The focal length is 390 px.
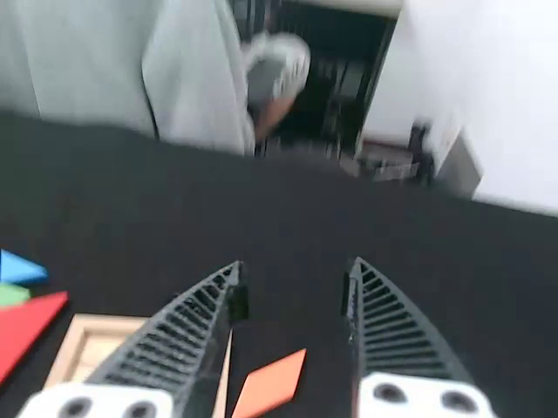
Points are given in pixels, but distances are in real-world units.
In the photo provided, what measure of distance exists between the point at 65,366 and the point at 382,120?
137.4 cm

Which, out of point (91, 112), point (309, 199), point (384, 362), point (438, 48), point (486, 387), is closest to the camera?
point (384, 362)

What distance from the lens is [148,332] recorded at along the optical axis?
9.5 cm

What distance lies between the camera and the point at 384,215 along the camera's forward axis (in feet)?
1.39

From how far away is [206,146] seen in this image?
0.47 m

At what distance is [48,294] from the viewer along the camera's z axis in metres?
0.32

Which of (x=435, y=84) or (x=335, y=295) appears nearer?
(x=335, y=295)

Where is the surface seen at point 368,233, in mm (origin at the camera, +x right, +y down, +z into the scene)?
(96, 31, 403)

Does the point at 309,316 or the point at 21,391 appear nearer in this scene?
the point at 21,391

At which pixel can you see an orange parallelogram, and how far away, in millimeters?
[270, 384], 284 millimeters

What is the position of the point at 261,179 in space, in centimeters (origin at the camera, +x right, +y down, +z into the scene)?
(-1.4, -2.6, 44.2)

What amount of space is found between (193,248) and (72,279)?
0.10 metres

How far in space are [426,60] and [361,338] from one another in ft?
4.43

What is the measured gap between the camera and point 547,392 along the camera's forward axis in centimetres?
30.7

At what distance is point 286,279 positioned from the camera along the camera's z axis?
0.35 meters

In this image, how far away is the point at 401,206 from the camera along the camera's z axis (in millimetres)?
437

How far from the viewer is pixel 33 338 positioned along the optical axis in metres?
0.28

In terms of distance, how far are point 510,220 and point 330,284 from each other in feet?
0.77
